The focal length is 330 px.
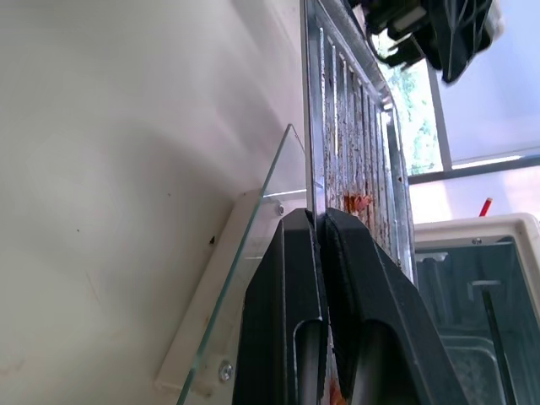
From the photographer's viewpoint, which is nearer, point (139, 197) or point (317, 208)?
point (317, 208)

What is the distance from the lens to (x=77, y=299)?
0.13 m

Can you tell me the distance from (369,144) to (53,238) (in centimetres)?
15.9

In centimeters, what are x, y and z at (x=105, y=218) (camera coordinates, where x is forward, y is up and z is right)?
(14.8, -0.7, -7.2)

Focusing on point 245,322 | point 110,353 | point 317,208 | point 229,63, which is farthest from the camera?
point 229,63

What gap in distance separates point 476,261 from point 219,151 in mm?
253

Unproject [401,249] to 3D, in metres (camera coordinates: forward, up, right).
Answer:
(0.219, -0.031, 0.089)

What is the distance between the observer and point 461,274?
320 millimetres

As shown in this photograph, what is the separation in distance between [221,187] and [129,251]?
0.299 ft

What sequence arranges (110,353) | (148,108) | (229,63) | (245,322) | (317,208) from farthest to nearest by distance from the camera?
(229,63) → (148,108) → (110,353) → (317,208) → (245,322)

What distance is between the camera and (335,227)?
79 millimetres

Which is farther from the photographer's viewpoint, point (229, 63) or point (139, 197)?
point (229, 63)

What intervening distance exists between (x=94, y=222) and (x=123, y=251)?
0.76 inches

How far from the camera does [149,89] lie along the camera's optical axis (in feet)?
0.62

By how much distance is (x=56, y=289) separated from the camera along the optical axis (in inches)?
4.92

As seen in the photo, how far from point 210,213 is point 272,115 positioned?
15.5 cm

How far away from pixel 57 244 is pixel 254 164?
0.582 ft

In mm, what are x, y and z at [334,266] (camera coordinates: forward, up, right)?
(72, -14, 15)

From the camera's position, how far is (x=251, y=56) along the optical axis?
0.31 m

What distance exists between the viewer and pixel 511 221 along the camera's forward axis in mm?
273

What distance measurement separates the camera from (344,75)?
165 millimetres

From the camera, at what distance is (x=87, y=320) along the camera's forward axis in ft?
0.44

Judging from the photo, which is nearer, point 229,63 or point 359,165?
point 359,165
